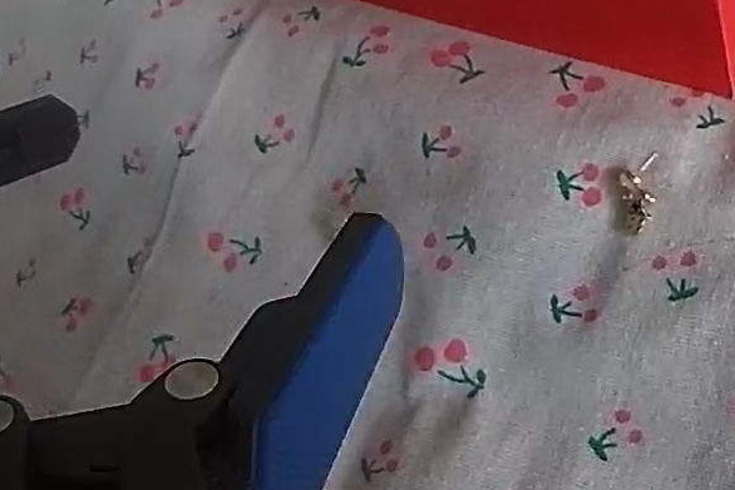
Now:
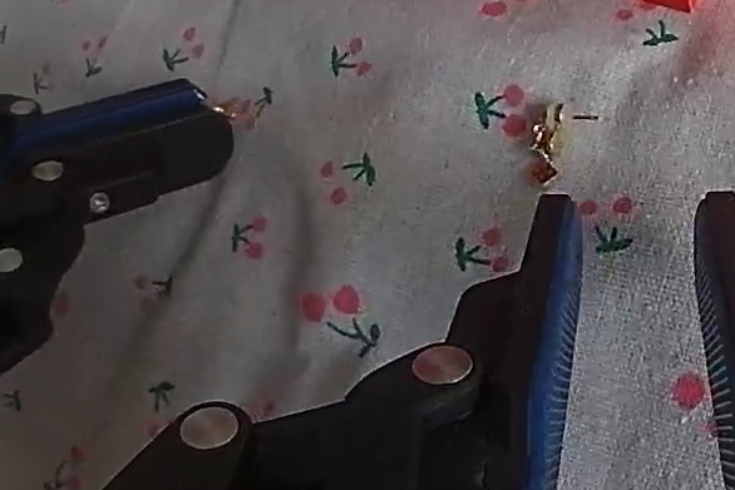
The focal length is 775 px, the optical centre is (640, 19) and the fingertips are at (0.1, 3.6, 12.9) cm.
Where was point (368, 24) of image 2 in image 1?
[454, 113]
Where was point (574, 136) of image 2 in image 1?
[644, 205]
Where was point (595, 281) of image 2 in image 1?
[669, 323]
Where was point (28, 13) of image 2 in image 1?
[110, 98]
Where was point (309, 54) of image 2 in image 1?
[400, 139]
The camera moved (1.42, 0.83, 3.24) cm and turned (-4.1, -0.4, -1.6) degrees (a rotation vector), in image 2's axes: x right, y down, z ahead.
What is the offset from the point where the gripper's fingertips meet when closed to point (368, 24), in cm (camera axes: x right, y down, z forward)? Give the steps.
Match in image 1: (454, 113)
Lens distortion: too large to triangulate
Depth ≈ 17.1 cm
Right of the camera ≈ -6.3 cm
Down from the camera ≈ 0.1 cm
Offset = (right, down, depth) - fingertips = (-6.3, 0.1, 17.1) - (0.1, 3.6, 12.9) = (-6.4, -3.5, 4.2) cm
If I closed now, would that point be between the fingertips? no
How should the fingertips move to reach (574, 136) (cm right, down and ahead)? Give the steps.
Match in image 1: (644, 205)
Lens distortion: small
Corrected for the turn = (644, 205) rotated by (4.1, 0.4, 1.6) degrees = (645, 147)
Parallax in x = 645 - 574 = 71 px
Pixels from centre = 645 - 640 = 5 px
Depth = (focal length · move right - pixels from centre · move ahead) / parallax = (775 · 1.42 - 5 · 3.24) / 71 = (1100.5 - 16.2) / 71 = 1084.3 / 71 = 15.3 cm
Right of the camera = (x - centre x) · depth / focal length = (574 - 640) · 15.3 / 775 = -1.3 cm
Down from the camera = (y - centre y) · depth / focal length = (136 - 19) · 15.3 / 775 = 2.3 cm
Offset = (right, down, depth) - fingertips = (-1.3, 2.3, 15.3) - (0.1, 3.6, 12.9) = (-1.4, -1.3, 2.4) cm
If I closed now, would that point be between the fingertips? no
